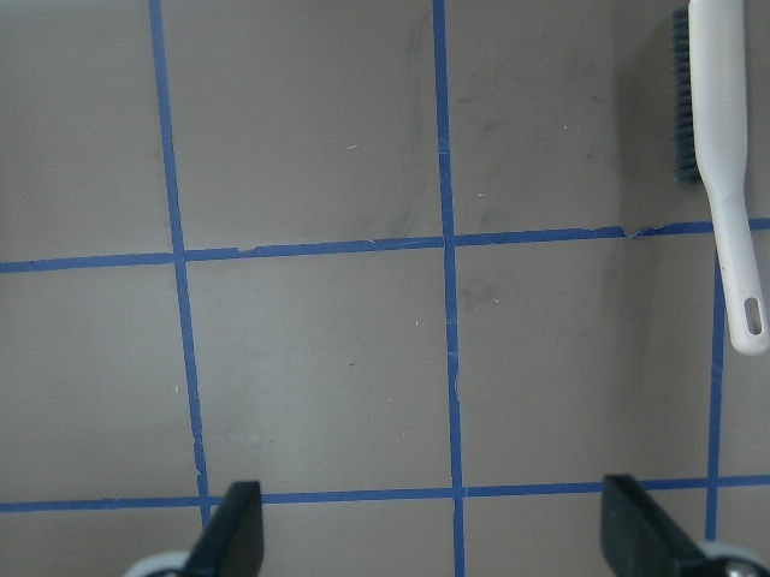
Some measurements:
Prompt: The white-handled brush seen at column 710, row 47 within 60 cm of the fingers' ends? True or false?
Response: true

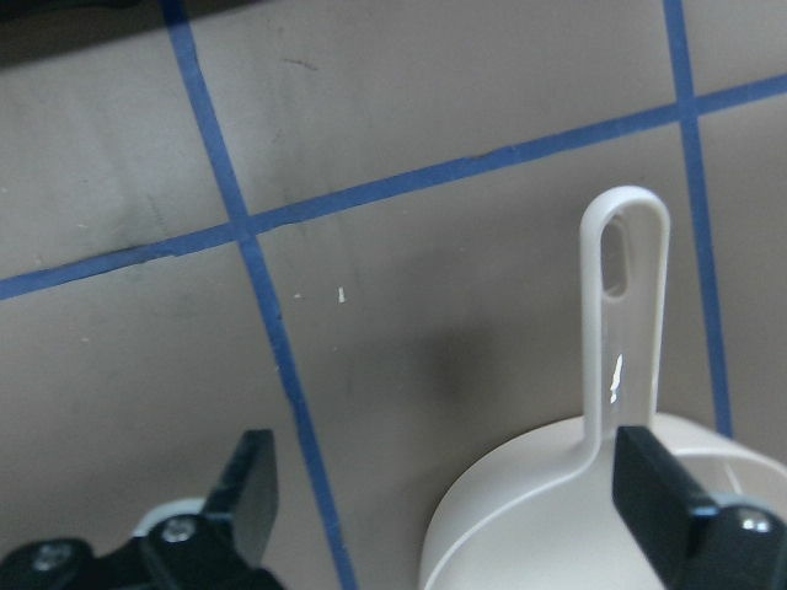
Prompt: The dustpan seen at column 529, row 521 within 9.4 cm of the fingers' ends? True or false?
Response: false

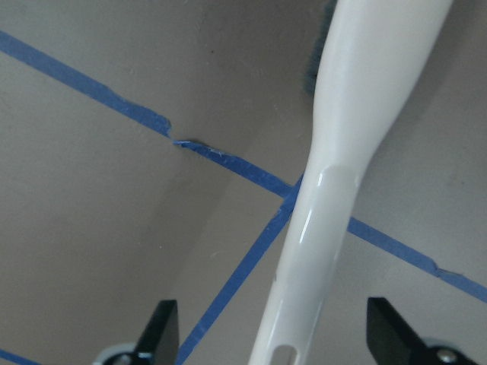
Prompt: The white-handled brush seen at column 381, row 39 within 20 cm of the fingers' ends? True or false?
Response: true

